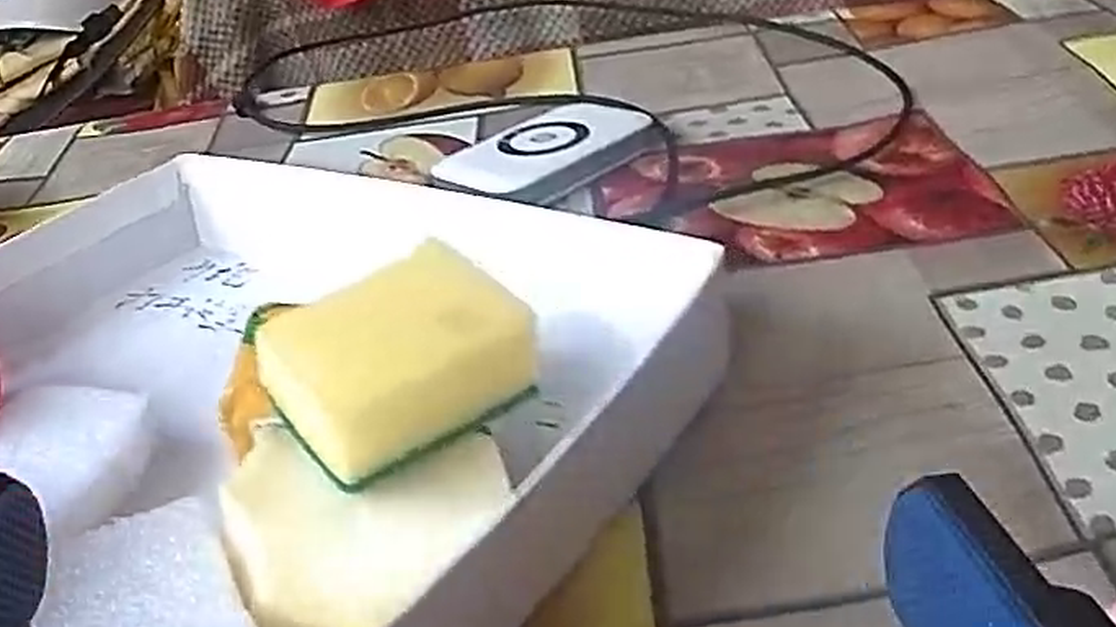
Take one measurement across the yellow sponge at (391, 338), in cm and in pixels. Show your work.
Real size ≈ 4.2 cm
Endpoints: (361, 280), (443, 438)
Size in the image = √((443 - 361)² + (438 - 280)²) = 178 px
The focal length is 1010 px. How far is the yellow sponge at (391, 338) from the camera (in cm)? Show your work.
Distance from the camera = focal length · real size / size in the image = 1010 · 4.2 / 178 = 23.8 cm
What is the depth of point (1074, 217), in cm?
32.5
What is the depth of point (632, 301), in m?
0.284
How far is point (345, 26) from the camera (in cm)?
71.9
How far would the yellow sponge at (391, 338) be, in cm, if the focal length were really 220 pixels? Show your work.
Distance from the camera = focal length · real size / size in the image = 220 · 4.2 / 178 = 5.2 cm
